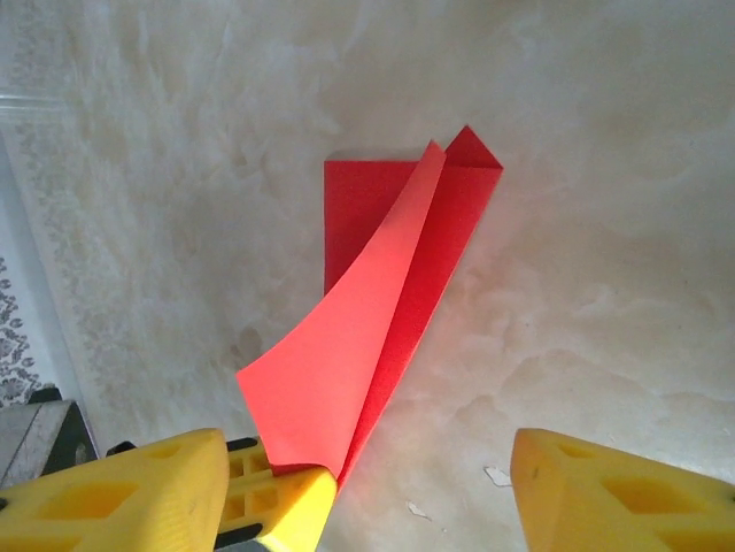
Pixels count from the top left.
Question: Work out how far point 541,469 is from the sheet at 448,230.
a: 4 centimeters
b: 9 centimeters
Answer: b

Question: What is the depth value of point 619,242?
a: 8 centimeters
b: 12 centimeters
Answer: b

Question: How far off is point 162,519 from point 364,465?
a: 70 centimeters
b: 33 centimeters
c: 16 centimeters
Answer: c

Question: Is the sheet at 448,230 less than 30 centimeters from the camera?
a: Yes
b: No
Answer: a

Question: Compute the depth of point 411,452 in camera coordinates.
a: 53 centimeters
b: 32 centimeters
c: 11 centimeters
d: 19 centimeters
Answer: d

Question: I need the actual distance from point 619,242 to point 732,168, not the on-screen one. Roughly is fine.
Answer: 3 centimeters

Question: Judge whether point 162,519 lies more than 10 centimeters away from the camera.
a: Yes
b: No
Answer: b

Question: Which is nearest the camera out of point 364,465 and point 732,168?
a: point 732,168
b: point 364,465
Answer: a

